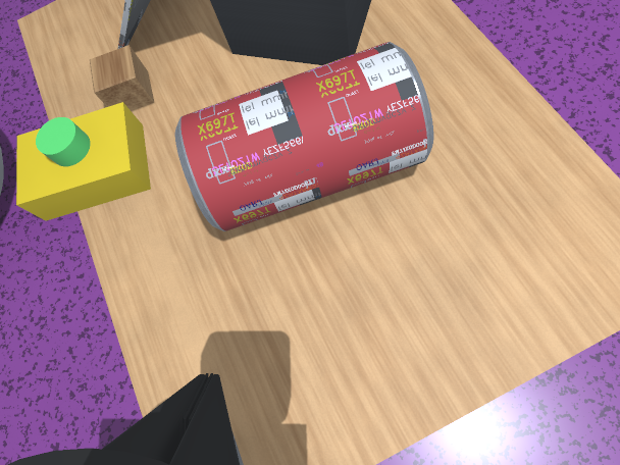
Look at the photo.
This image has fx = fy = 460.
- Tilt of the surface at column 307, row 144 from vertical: 54°
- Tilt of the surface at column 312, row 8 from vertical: 0°
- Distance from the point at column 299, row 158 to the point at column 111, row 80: 15 cm
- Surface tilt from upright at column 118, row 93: 0°
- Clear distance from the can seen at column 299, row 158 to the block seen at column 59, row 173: 4 cm
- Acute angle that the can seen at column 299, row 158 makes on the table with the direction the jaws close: 17°
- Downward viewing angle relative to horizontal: 69°
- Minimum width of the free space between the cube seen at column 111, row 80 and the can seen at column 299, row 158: 6 cm
